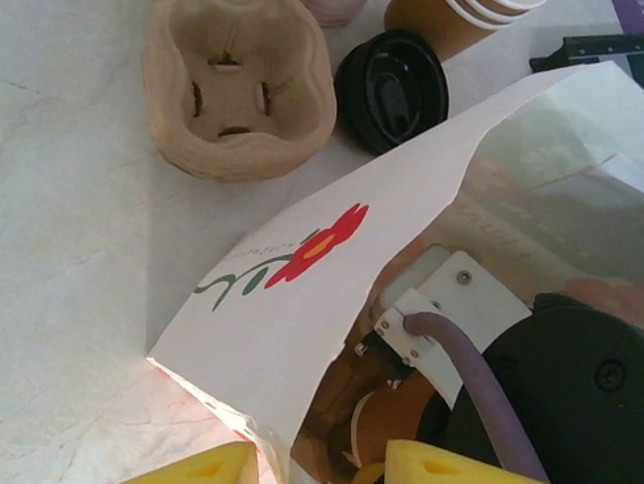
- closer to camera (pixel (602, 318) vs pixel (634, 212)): pixel (602, 318)
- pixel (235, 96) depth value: 33.1 centimetres
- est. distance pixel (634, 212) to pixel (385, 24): 32.3 centimetres
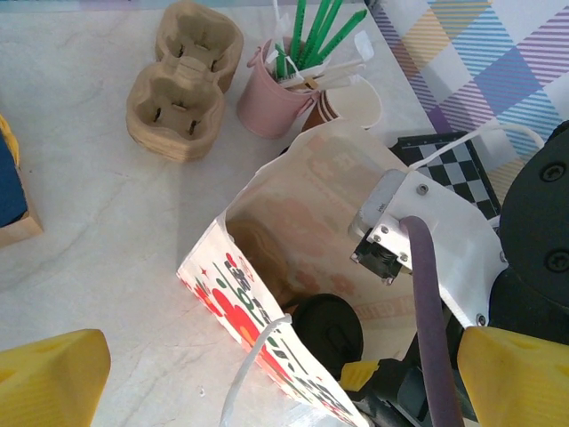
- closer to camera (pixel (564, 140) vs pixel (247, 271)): pixel (564, 140)
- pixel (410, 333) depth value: 35.1 centimetres
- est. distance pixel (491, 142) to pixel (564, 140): 69.3 centimetres
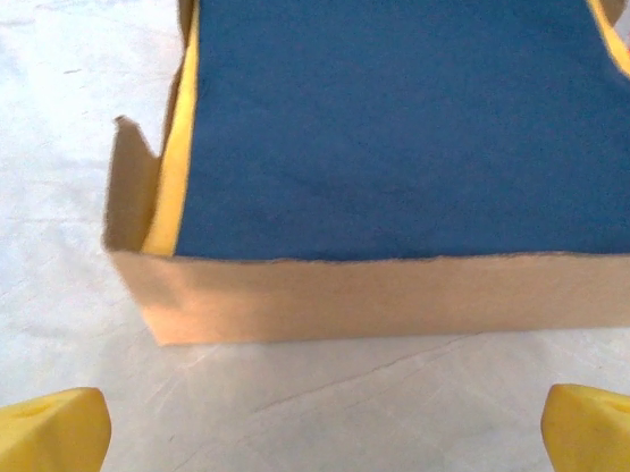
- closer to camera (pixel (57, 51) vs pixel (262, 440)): pixel (262, 440)
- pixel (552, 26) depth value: 21.3 centimetres
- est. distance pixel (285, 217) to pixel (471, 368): 8.3 centimetres
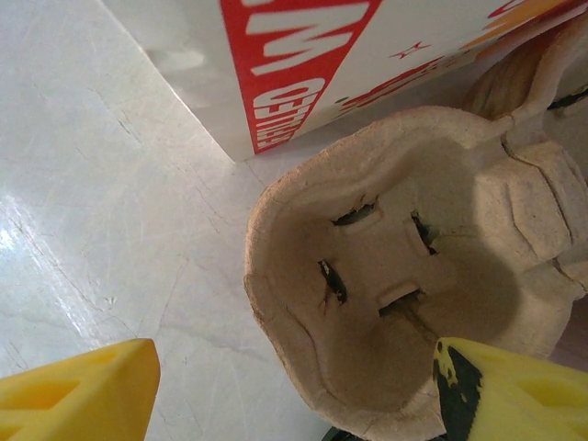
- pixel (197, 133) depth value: 20.0 centimetres
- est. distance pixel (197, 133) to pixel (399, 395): 16.1 centimetres
